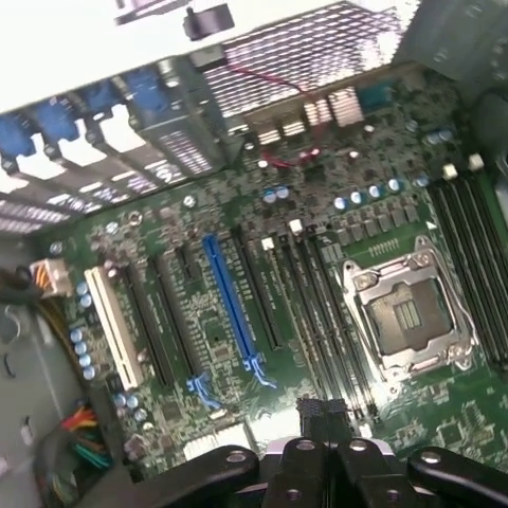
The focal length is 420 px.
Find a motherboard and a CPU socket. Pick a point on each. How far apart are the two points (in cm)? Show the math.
Motherboard: pixel (340, 265), depth ≈ 30.1 cm
CPU socket: pixel (403, 302), depth ≈ 30.0 cm
Offset in the image plane ≈ 5.3 cm
Depth offset = 30.1 - 30.0 = 0.1 cm
Straight-line distance = sqrt(offset in the image plane^2 + depth offset^2) = sqrt(5.3^2 + 0.1^2) = 5.3 cm
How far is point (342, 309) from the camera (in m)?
0.30
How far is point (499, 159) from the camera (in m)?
0.29
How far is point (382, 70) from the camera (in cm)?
27.1
